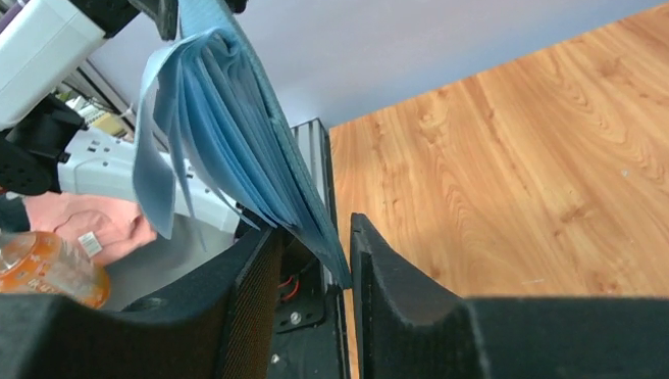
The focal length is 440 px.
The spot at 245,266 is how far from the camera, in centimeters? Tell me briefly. From the lens, the spot at 245,266 is about 9.8 cm away.
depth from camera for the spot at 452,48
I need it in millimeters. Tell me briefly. In camera coordinates, the spot at 452,48 has a depth of 723 mm.
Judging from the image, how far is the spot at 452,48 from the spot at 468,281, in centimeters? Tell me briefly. The spot at 468,281 lies at a distance from the spot at 452,48 of about 41.2 cm.
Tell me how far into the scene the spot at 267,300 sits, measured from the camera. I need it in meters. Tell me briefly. The spot at 267,300 appears at a camera distance of 0.125 m.
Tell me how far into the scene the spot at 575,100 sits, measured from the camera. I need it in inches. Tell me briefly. The camera sees the spot at 575,100 at a depth of 23.6 in.
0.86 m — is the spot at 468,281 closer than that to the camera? yes
